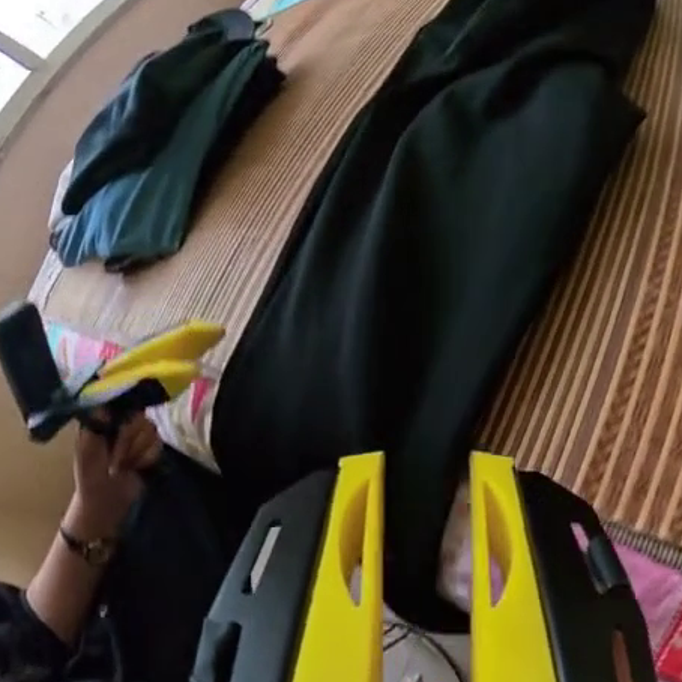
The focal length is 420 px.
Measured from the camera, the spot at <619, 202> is 237 millimetres away.
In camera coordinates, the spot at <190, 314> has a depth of 425 millimetres.
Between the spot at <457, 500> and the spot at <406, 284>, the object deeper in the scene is the spot at <406, 284>.
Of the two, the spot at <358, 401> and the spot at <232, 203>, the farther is the spot at <232, 203>.
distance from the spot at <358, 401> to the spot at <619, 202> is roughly 215 millimetres
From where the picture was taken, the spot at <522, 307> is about 227 millimetres away.
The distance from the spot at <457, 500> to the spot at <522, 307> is 116 millimetres.
